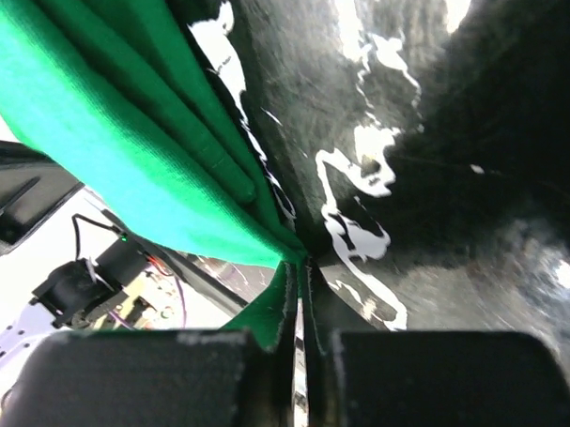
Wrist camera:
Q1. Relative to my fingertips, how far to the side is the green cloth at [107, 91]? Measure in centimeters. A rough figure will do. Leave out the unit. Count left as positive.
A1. +4

